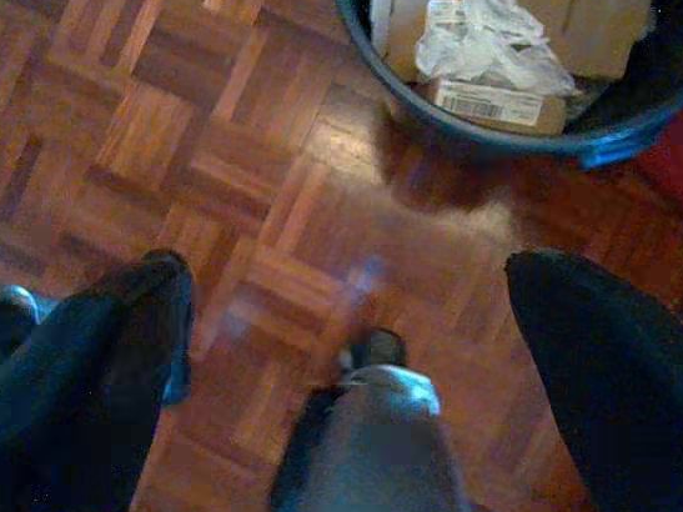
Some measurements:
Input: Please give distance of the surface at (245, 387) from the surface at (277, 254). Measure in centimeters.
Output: The distance is about 17.4 centimeters.
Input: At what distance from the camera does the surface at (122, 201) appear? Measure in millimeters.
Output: Estimated at 657 millimeters.
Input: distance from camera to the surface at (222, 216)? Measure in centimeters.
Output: Estimated at 64.3 centimeters.
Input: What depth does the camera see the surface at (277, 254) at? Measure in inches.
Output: Roughly 25.1 inches.
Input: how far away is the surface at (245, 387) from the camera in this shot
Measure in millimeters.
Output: Depth: 647 millimeters.
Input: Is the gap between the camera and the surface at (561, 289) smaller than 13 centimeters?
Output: Yes.
